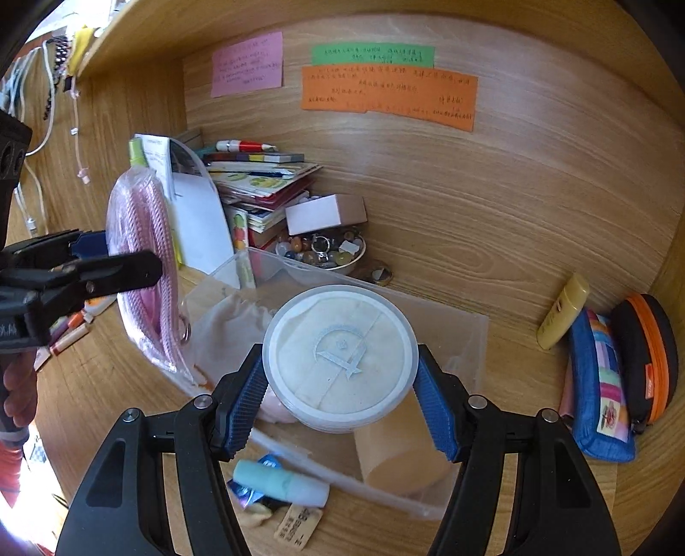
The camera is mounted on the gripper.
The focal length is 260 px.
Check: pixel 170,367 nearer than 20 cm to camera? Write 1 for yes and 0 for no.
1
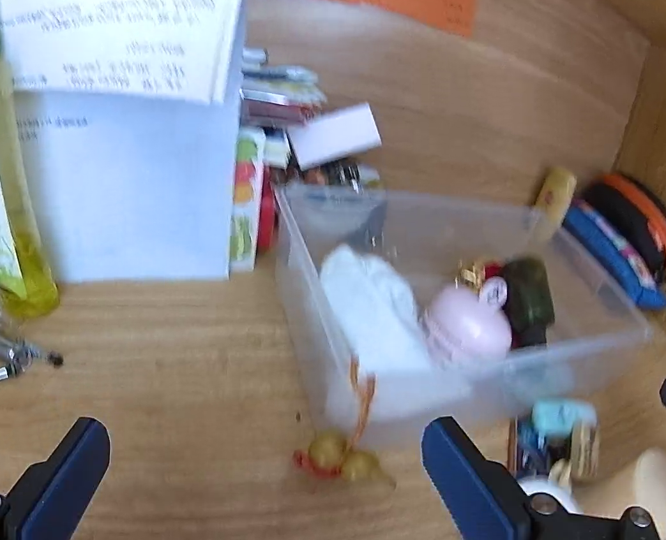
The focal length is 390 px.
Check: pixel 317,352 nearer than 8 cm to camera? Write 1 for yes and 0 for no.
0
